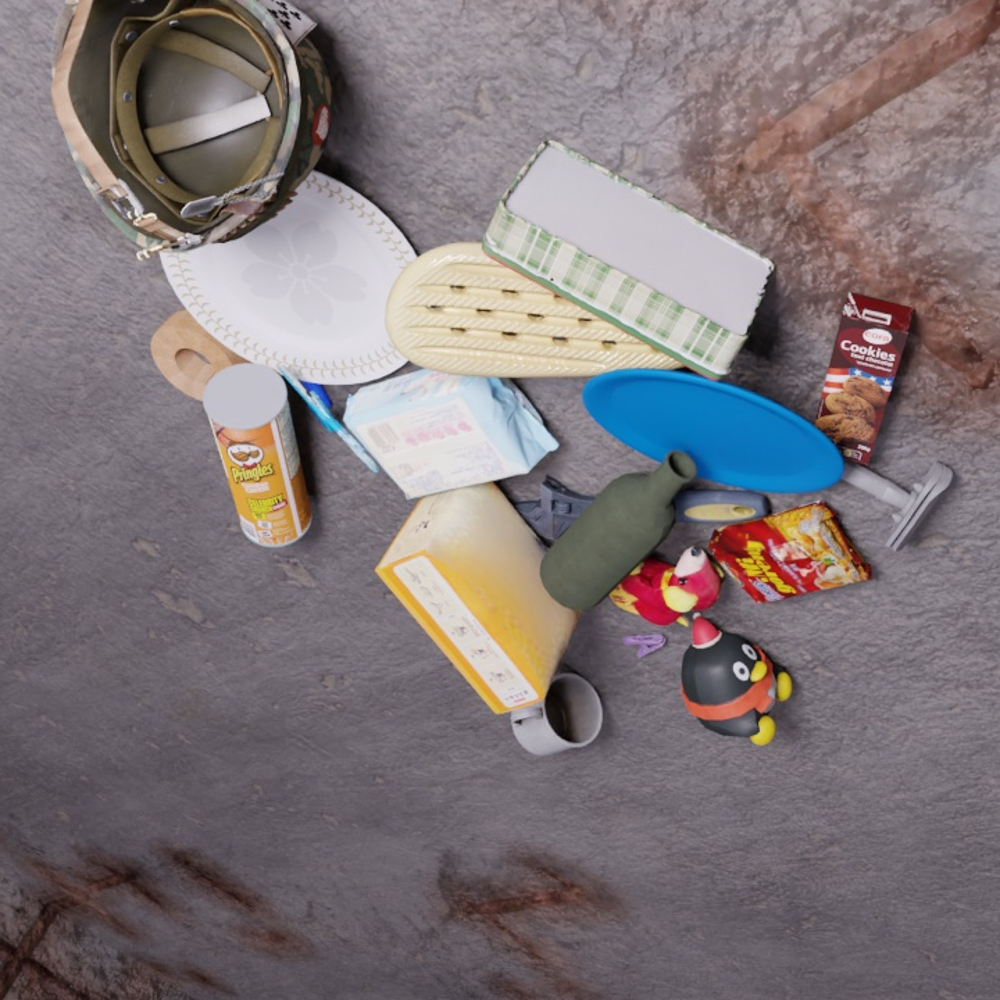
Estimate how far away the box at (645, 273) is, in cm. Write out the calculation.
Edge pixels: (507, 190), (751, 326)
Physical span across the line of sight ≈ 20.7 cm
Span in pixels = sqrt((751 - 507)^2 + (326 - 190)^2) = 279 px
Focal length ≈ 1270 px
Depth = focal length * physical span / span in pixels = 1270 * 20.7 / 279 = 94.2 cm
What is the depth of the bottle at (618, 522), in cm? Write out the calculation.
Edge pixels: (690, 456), (550, 596)
Physical span across the line of sight ≈ 17.9 cm
Span in pixels = sqrt((690 - 550)^2 + (596 - 456)^2) = 198 px
Depth = focal length * physical span / span in pixels = 1270 * 17.9 / 198 = 114.8 cm
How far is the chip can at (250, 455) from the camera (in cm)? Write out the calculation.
Edge pixels: (237, 364), (282, 546)
Physical span across the line of sight ≈ 18.6 cm
Span in pixels = sqrt((282 - 237)^2 + (546 - 364)^2) = 187 px
Depth = focal length * physical span / span in pixels = 1270 * 18.6 / 187 = 126.3 cm
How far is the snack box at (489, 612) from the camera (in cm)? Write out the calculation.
Edge pixels: (415, 505), (556, 671)
Physical span across the line of sight ≈ 20.9 cm
Span in pixels = sqrt((556 - 415)^2 + (671 - 505)^2) = 218 px
Depth = focal length * physical span / span in pixels = 1270 * 20.9 / 218 = 121.8 cm
